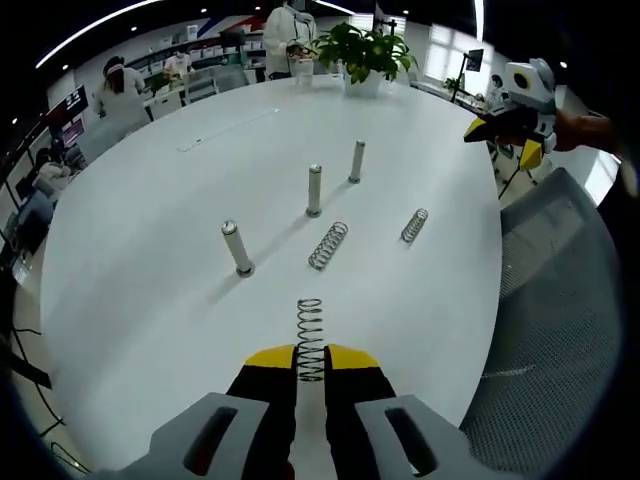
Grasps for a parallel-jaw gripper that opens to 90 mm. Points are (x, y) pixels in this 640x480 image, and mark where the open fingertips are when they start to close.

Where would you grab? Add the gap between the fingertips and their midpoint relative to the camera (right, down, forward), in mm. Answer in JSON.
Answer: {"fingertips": [[306, 184], [322, 203]], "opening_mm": 34, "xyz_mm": [0, -56, 207]}

